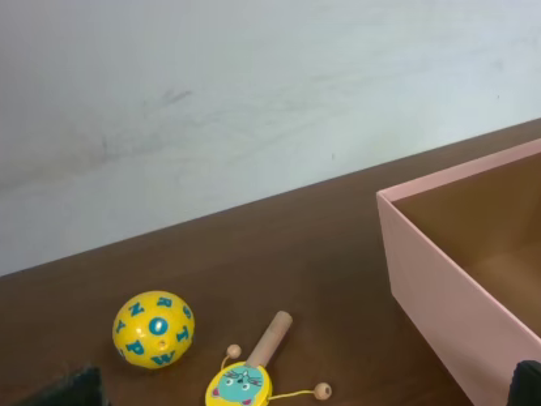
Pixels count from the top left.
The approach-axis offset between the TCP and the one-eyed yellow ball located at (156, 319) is 19.8 cm.
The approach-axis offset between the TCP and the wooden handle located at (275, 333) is 20.8 cm.
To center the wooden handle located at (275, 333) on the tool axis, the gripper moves 3.0 cm left and 15.3 cm down.
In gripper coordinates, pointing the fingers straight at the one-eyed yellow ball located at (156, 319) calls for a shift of 12.2 cm left and 13.2 cm down.
